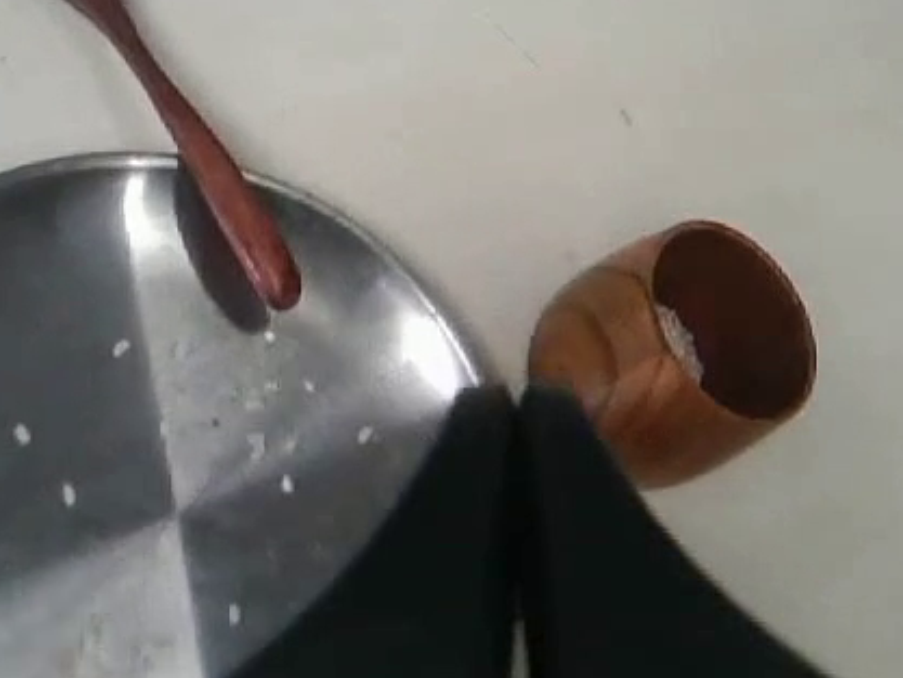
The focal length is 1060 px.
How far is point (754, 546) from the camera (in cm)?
38.6
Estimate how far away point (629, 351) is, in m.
0.316
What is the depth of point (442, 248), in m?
0.375
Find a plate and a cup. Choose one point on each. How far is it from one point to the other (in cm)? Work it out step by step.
Plate: pixel (96, 479), depth ≈ 27.6 cm
Cup: pixel (691, 295), depth ≈ 36.6 cm
Gap across the image ≈ 17.3 cm
Depth gap = 36.6 - 27.6 = 9.0 cm
Straight-line distance = sqrt(gap across the image^2 + depth gap^2) = sqrt(17.3^2 + 9.0^2) = 19.5 cm
